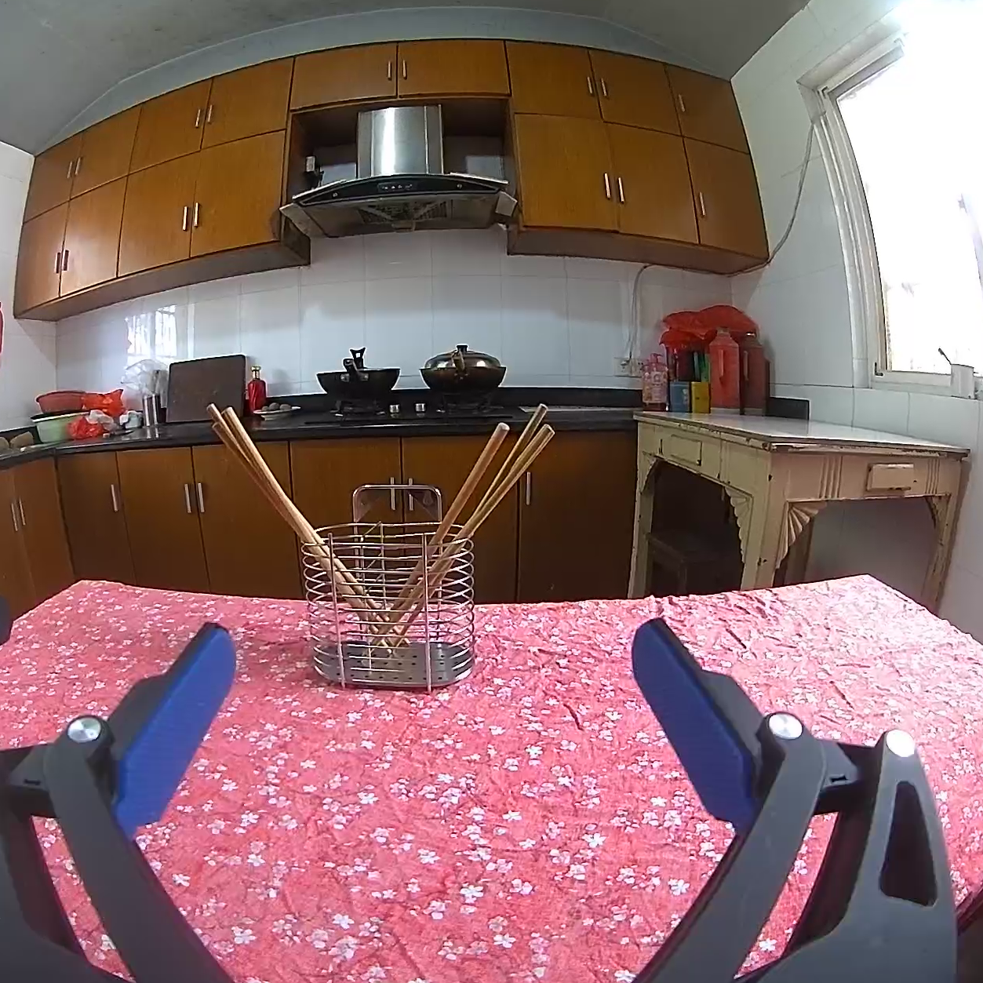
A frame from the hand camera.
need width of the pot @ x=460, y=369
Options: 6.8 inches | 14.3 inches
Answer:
6.8 inches
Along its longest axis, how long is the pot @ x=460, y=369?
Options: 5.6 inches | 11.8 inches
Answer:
11.8 inches
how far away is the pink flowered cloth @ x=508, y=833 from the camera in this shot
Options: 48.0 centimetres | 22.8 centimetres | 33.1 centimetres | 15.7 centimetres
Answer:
22.8 centimetres
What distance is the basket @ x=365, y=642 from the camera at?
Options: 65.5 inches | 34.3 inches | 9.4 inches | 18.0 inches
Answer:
18.0 inches
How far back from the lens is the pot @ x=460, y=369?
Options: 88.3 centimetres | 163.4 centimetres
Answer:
163.4 centimetres
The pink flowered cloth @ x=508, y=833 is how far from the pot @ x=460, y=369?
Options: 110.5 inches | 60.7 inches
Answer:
60.7 inches
